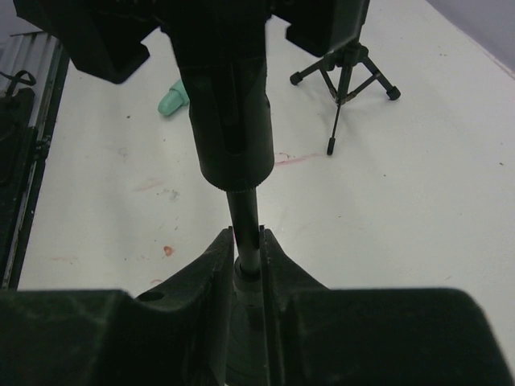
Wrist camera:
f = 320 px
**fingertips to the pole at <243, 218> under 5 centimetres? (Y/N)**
Y

